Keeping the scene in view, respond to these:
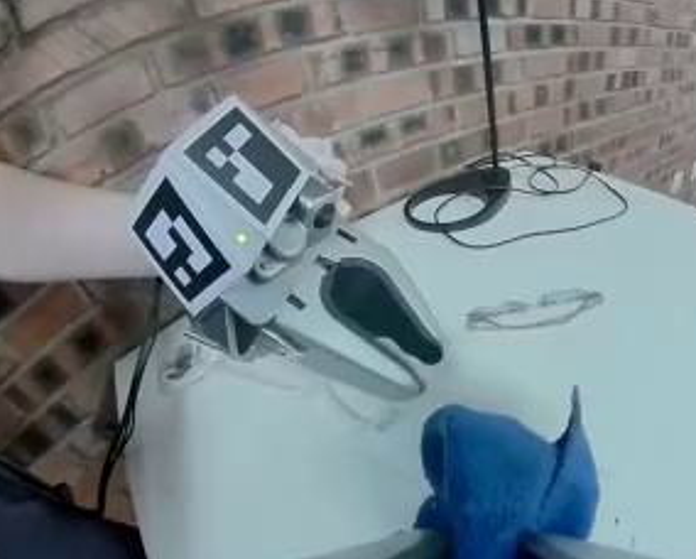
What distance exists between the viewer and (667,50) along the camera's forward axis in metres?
0.801

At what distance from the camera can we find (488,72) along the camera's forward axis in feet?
1.640

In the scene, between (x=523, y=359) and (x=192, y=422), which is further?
(x=192, y=422)

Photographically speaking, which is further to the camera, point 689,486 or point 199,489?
point 199,489

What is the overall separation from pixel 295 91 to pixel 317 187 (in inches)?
13.21

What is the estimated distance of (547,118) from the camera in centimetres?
71.6

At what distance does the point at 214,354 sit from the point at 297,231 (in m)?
0.278

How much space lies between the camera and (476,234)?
0.488 metres

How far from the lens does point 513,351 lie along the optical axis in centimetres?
30.9

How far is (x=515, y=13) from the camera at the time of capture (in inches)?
22.31

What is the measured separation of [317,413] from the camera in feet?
1.081

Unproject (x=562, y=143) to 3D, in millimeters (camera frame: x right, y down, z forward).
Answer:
(479, -347, 767)

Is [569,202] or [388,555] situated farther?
[569,202]

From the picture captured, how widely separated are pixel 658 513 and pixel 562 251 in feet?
1.084

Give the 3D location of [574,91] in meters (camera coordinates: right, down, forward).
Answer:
(0.477, -0.459, 0.712)

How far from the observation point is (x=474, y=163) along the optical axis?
675 mm

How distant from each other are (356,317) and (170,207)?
0.152 m
